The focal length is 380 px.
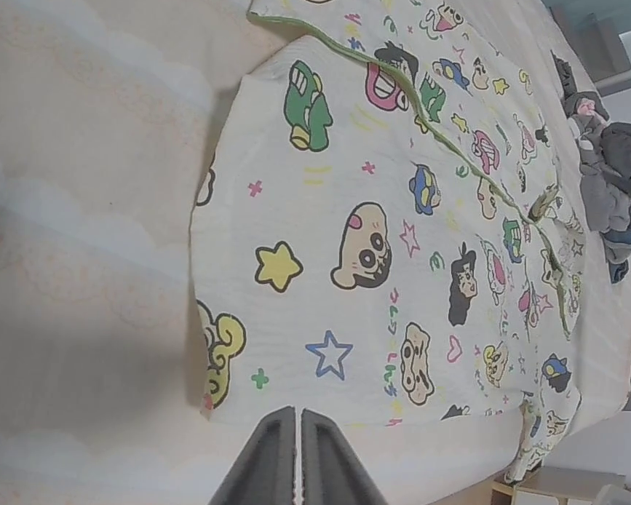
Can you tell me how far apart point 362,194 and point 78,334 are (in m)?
0.146

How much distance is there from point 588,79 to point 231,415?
1954 mm

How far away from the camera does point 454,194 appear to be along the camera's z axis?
29.2cm

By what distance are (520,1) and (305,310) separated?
41.63 inches

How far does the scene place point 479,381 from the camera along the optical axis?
287 millimetres

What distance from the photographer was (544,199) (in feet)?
1.511

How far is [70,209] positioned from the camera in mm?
114

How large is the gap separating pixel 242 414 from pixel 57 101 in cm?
14.0

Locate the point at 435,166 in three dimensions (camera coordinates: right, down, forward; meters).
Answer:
(0.093, -0.066, 0.280)

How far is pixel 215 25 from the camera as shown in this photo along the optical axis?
166mm

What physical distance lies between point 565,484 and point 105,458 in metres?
1.588

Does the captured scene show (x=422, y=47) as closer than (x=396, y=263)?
No

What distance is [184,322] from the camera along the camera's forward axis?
13.7 cm

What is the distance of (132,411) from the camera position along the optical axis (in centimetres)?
11.9

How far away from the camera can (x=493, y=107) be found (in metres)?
0.388

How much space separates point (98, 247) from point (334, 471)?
0.338ft

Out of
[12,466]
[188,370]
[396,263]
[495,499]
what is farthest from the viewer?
[495,499]

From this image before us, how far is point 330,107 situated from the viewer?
194mm

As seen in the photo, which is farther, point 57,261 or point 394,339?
point 394,339

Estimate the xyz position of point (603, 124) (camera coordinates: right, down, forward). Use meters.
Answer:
(0.750, -0.317, 0.802)

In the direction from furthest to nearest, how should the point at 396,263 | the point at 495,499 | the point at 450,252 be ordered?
the point at 495,499
the point at 450,252
the point at 396,263

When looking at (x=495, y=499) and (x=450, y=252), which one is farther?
(x=495, y=499)

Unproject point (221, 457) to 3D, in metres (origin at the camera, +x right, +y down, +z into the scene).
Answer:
(-0.037, 0.082, 0.138)
